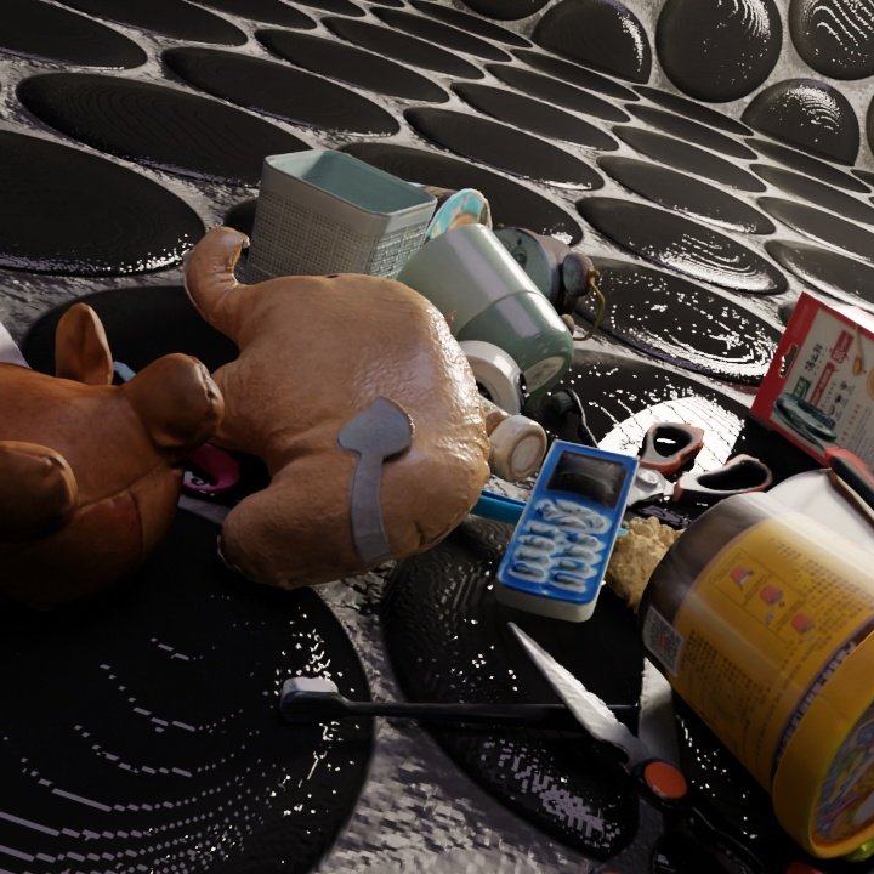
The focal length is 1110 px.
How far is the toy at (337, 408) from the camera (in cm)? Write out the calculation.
Opposite edges: (241, 232), (241, 575)
Real size parallel to the image plane ≈ 17.1 cm
Size in the image = 575 - 232 = 343 px
Depth = focal length * real size / size in the image = 1110 * 17.1 / 343 = 55.3 cm
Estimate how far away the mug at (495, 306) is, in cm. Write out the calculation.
Opposite edges: (428, 240), (562, 377)
Real size parallel to the image plane ≈ 12.9 cm
Size in the image = sqrt((562 - 428)^2 + (377 - 240)^2) = 192 px
Depth = focal length * real size / size in the image = 1110 * 12.9 / 192 = 74.6 cm
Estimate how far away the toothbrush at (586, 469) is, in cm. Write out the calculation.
Opposite edges: (572, 389), (575, 494)
Real size parallel to the image plane ≈ 6.7 cm
Size in the image = sqrt((575 - 572)^2 + (494 - 389)^2) = 105 px
Depth = focal length * real size / size in the image = 1110 * 6.7 / 105 = 70.8 cm
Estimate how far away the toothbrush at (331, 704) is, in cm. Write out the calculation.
Opposite edges: (277, 701), (639, 709)
Real size parallel to the image plane ≈ 15.4 cm
Size in the image = sqrt((639 - 277)^2 + (709 - 701)^2) = 362 px
Depth = focal length * real size / size in the image = 1110 * 15.4 / 362 = 47.2 cm
